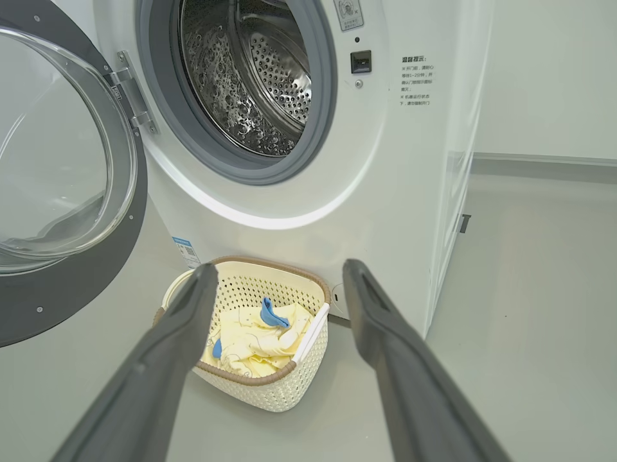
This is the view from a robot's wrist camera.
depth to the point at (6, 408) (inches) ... 22
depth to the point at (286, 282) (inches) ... 23
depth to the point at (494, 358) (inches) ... 21
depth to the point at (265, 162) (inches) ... 20
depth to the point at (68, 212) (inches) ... 18
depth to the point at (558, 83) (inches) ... 30
